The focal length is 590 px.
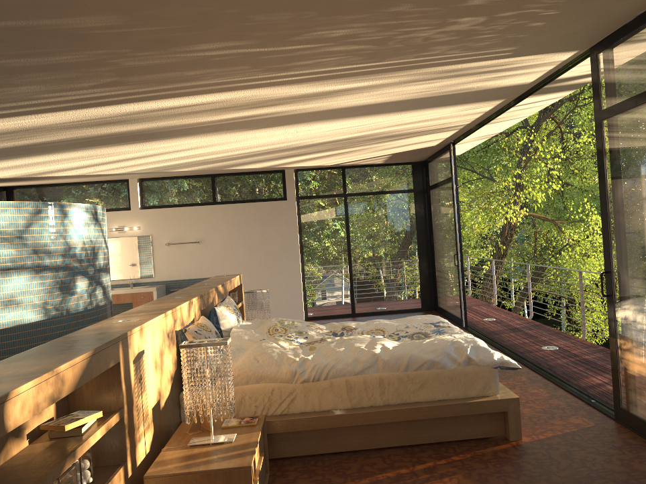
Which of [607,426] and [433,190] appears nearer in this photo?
[607,426]

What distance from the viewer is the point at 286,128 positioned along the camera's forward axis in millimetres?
4320

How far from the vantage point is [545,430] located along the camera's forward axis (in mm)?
3767

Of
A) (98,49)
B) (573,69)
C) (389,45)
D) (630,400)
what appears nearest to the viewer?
(98,49)

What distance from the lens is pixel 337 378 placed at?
12.2 feet

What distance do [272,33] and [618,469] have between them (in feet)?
9.20

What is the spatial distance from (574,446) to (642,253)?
122 centimetres

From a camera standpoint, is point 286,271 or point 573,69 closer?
point 573,69

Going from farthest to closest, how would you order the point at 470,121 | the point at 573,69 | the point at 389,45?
1. the point at 470,121
2. the point at 573,69
3. the point at 389,45

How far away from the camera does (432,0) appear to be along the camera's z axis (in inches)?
90.9

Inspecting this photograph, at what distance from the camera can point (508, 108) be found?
5.71 metres

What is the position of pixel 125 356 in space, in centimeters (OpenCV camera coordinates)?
(-90, 52, 278)

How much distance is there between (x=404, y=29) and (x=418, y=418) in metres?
2.29

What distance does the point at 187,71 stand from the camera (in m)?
2.56

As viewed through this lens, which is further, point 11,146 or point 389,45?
point 11,146

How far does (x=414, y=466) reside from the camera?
3.40 metres

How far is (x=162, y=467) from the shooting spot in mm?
2795

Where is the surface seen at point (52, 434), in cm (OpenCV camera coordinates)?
(-105, 75, 239)

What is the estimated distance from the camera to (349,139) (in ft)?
18.1

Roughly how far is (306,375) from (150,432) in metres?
1.01

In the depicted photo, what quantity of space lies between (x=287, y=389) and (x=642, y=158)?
2.52 meters

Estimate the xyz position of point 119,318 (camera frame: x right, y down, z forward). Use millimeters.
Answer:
(-1141, 432, 3426)

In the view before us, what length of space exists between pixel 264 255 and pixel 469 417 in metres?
6.24
